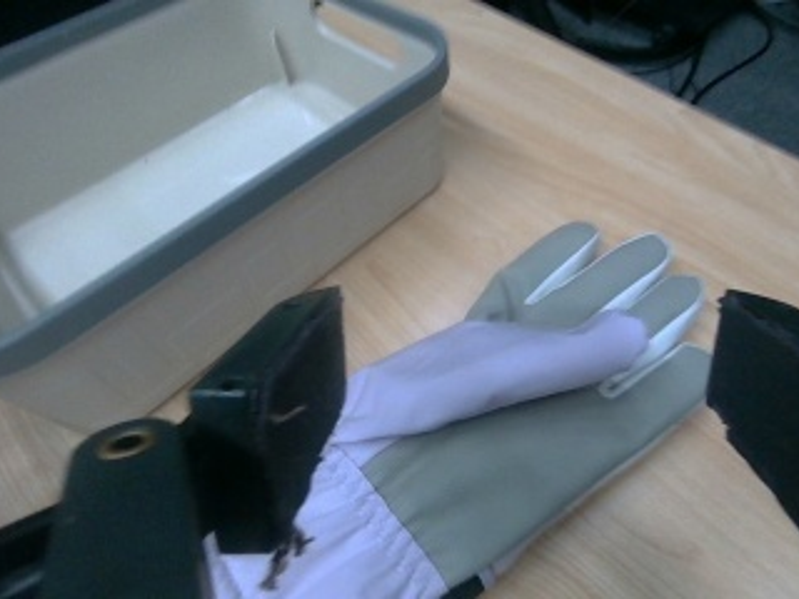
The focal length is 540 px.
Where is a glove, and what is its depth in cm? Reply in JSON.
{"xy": [495, 420], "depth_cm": 22.1}
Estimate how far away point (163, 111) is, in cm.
35.7
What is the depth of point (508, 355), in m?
0.215
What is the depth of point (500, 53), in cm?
42.9
